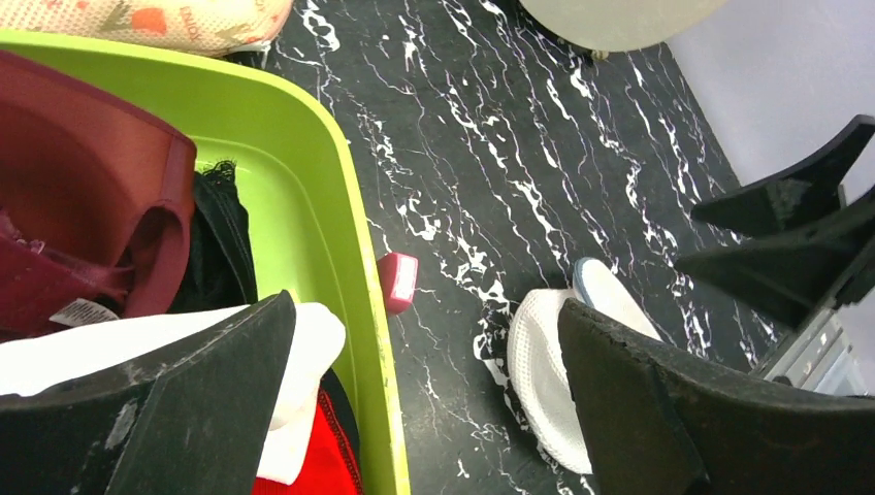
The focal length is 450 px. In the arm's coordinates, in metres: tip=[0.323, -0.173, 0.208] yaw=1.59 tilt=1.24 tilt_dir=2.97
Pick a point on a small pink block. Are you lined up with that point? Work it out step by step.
Small pink block: pixel (396, 265)
Going straight down, the gripper lands at: (353, 335)
Offset right in the picture ≈ 0.050 m
Offset up in the picture ≈ 0.060 m
Picture right, in the arm's axes = (cos(yaw), sin(yaw)) = (cos(1.59), sin(1.59)) = (-0.019, 1.000)
Picture up, in the arm's axes = (-sin(yaw), cos(yaw)) = (-1.000, -0.019)
Move = offset right × picture right + offset up × picture up = 0.050 × (-0.019, 1.000) + 0.060 × (-1.000, -0.019) = (-0.061, 0.049) m
New position = tip + move = (0.323, -0.173) + (-0.061, 0.049) = (0.262, -0.124) m
Length of the move = √((-0.061)² + 0.049²) = 0.078 m
Lined up (within 0.02 m)? 0.078 ≥ 0.02, so no
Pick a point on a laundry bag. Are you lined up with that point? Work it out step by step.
Laundry bag: pixel (214, 28)
Going straight down, the gripper lands at: (353, 335)
Offset right in the picture ≈ -0.087 m
Offset up in the picture ≈ 0.207 m
Picture right, in the arm's axes = (cos(yaw), sin(yaw)) = (cos(1.59), sin(1.59)) = (-0.019, 1.000)
Picture up, in the arm's axes = (-sin(yaw), cos(yaw)) = (-1.000, -0.019)
Move = offset right × picture right + offset up × picture up = -0.087 × (-0.019, 1.000) + 0.207 × (-1.000, -0.019) = (-0.205, -0.091) m
New position = tip + move = (0.323, -0.173) + (-0.205, -0.091) = (0.118, -0.264) m
Length of the move = √((-0.205)² + (-0.091)²) = 0.224 m
Lined up (within 0.02 m)? 0.224 ≥ 0.02, so no
